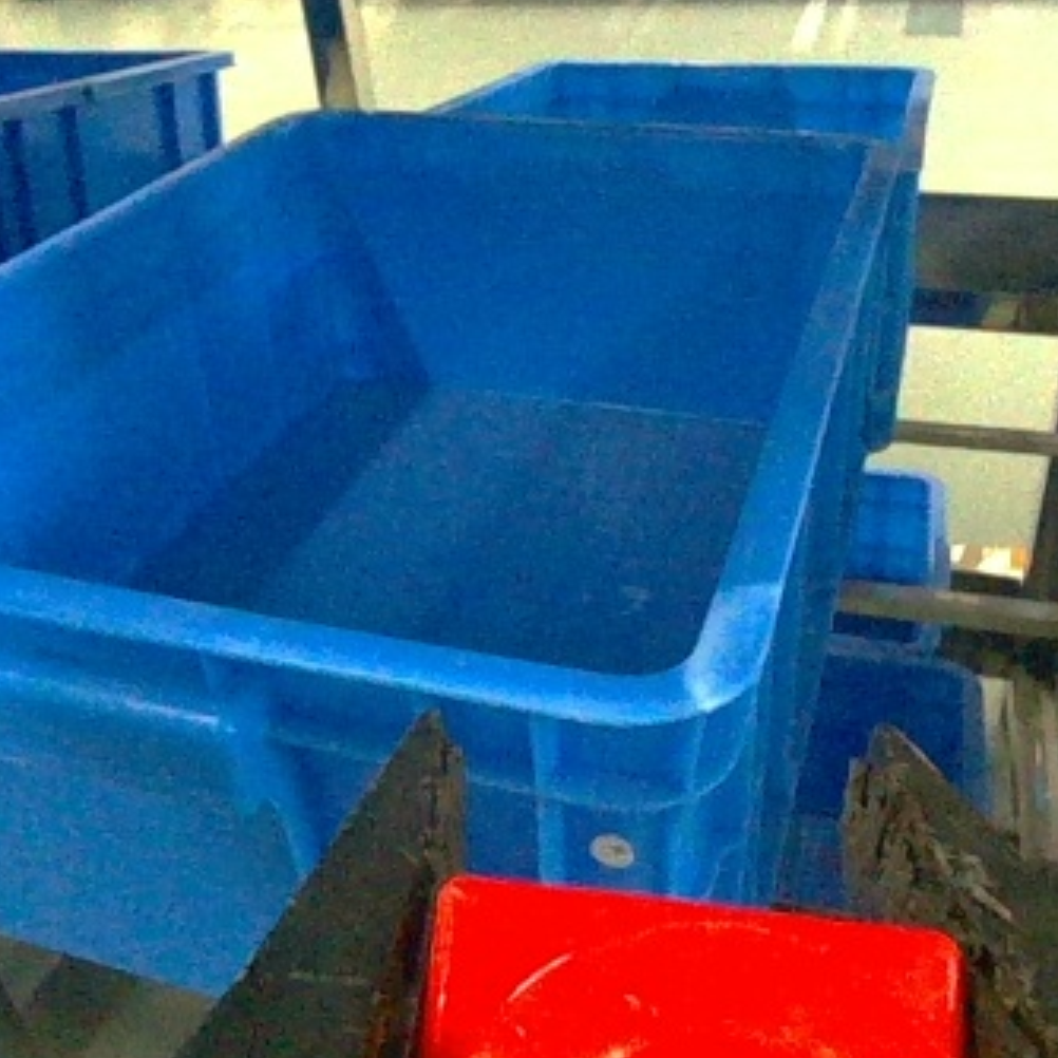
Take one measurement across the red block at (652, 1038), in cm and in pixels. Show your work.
Physical size ≈ 3.0 cm
Opposite edges: (419, 1038), (967, 1038)
Size in the image = 967 - 419 = 548 px
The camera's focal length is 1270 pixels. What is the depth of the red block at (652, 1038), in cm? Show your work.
Depth = focal length · physical size / size in the image = 1270 · 3.0 / 548 = 7.0 cm
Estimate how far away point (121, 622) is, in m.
0.286
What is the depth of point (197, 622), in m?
0.284
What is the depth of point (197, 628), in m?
0.281
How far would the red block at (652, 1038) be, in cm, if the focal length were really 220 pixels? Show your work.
Depth = focal length · physical size / size in the image = 220 · 3.0 / 548 = 1.2 cm
